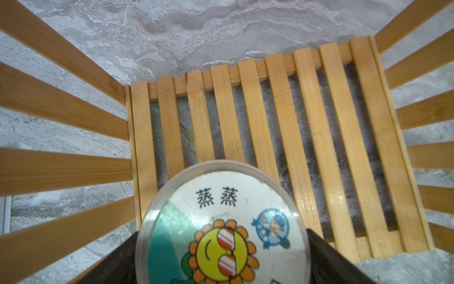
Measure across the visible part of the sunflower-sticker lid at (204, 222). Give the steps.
True size ~ 7.3 cm
Edge pixels: (142, 222), (301, 222)
Apparent size = 301 - 142 = 159 px
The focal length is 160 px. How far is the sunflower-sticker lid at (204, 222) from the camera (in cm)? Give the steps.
Depth = focal length * true size / apparent size = 160 * 7.3 / 159 = 7.3 cm
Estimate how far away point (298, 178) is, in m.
0.156
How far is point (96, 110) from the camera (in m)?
0.133
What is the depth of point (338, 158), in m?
0.175
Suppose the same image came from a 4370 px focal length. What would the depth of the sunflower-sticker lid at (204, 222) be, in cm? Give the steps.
Depth = focal length * true size / apparent size = 4370 * 7.3 / 159 = 200.6 cm
